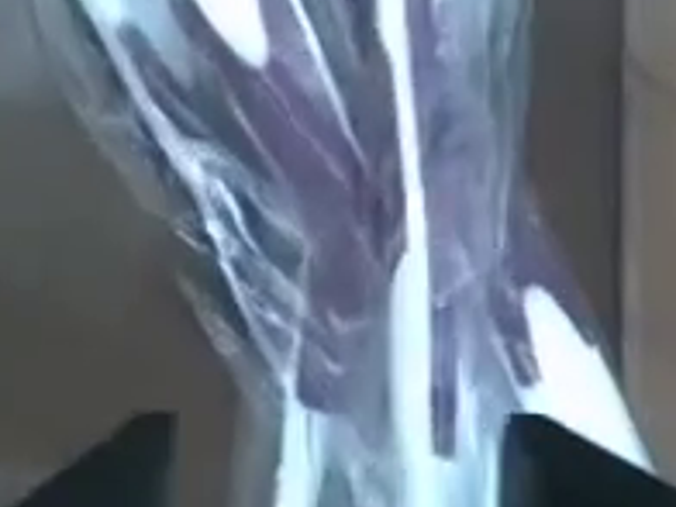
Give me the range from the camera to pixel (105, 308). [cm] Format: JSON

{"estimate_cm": 17.0}

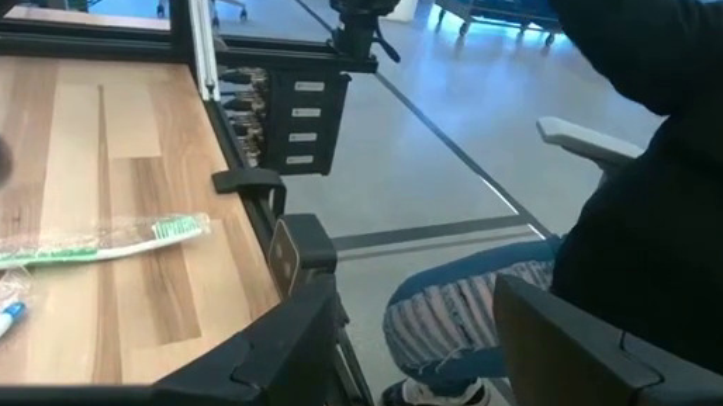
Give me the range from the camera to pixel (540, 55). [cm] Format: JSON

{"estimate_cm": 485.8}

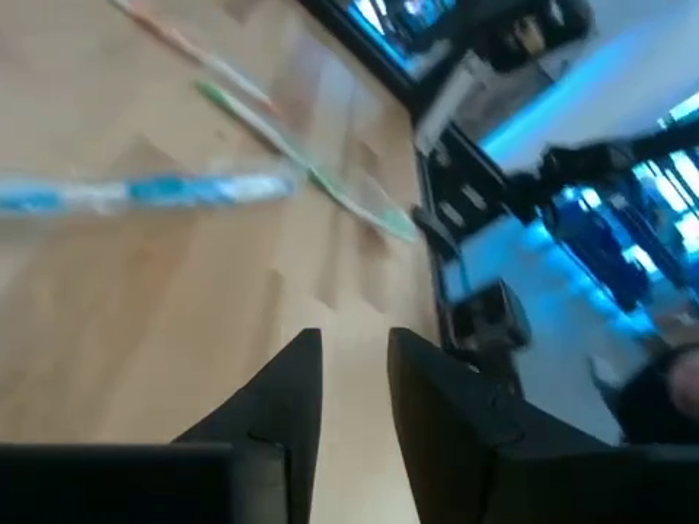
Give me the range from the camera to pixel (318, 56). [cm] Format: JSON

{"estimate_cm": 51.0}

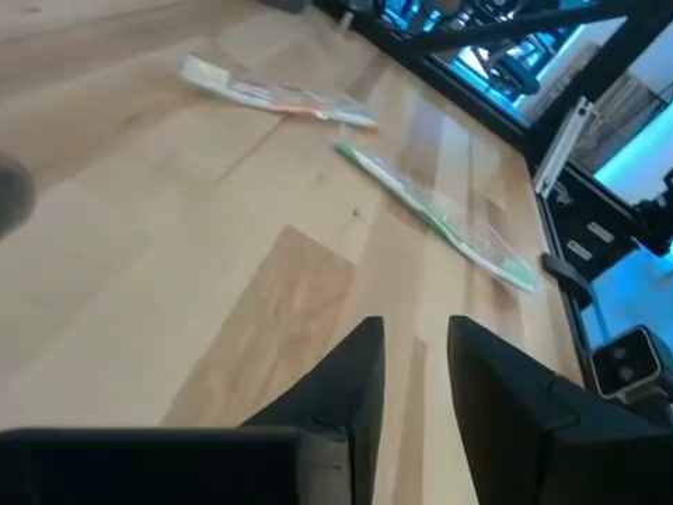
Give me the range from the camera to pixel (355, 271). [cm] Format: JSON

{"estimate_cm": 25.9}

